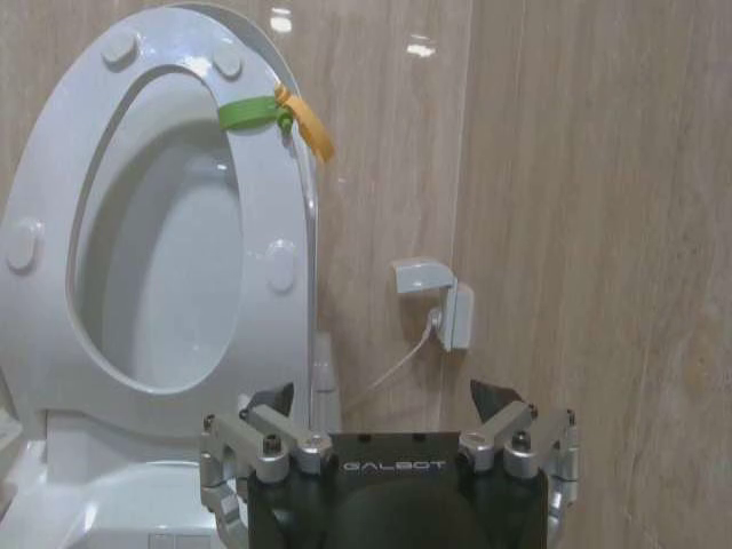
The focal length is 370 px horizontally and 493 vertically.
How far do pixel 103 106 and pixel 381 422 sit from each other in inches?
27.61

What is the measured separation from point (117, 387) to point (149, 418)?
0.048m

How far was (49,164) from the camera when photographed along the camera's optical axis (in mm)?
420

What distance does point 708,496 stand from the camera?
0.917ft

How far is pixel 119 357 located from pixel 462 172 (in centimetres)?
68.3

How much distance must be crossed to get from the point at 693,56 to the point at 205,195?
21.89 inches

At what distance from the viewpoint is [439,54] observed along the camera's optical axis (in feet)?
2.658

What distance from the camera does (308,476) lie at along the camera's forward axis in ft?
0.402

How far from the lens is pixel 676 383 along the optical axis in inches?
12.16

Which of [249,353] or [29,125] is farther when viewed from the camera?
[29,125]

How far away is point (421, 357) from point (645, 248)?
1.883ft

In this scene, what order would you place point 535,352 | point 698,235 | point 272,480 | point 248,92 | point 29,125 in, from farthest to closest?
1. point 29,125
2. point 535,352
3. point 248,92
4. point 698,235
5. point 272,480

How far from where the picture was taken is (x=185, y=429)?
1.584 feet

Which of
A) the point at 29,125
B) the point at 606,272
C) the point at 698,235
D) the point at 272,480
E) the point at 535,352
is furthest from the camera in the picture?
the point at 29,125

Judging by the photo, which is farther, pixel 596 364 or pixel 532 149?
pixel 532 149

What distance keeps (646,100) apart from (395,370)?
2.068 ft

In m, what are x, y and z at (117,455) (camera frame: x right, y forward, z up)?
(-0.348, 0.507, -0.182)

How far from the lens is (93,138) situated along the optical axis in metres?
0.425

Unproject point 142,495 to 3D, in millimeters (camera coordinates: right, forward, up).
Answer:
(-307, 498, -219)

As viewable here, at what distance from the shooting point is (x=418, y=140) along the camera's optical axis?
0.827 meters

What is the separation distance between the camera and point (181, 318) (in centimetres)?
52.8

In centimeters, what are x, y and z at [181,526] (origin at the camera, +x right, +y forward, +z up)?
(-24.8, 48.5, -24.4)

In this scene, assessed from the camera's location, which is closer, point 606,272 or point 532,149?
point 606,272
